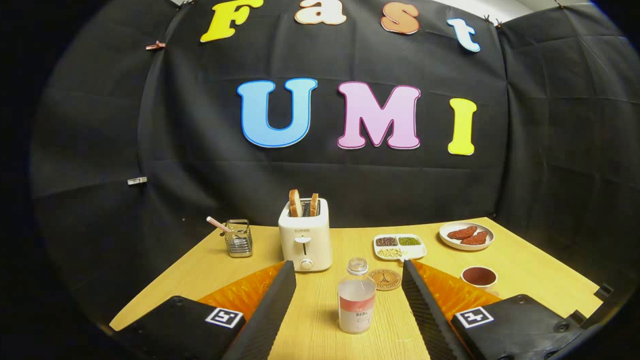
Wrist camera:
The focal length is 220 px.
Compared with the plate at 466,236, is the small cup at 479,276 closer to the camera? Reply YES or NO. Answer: YES
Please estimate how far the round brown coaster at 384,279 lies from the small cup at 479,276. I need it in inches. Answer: 8.6 inches
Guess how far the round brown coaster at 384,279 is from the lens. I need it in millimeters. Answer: 456 millimeters
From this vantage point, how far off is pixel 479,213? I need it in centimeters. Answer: 94.1 centimeters
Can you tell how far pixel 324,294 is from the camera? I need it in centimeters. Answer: 42.0 centimeters
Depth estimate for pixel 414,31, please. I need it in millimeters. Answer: 738 millimeters
